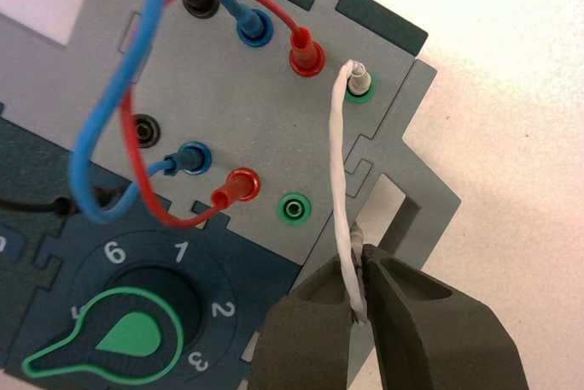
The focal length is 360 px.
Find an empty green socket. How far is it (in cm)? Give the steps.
Pixel: (293, 208)
Edge pixels: (278, 208), (311, 208)
Span in pixels = 311 - 278 = 33 px
Actual span ≈ 1.4 cm
Distance from the camera = focal length * actual span / span in pixels = 360 * 1.4 / 33 = 15.3 cm
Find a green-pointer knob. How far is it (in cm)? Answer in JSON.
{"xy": [125, 333], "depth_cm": 14.0}
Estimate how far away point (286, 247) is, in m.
0.157
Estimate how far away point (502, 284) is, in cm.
25.5
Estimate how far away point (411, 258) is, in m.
0.160
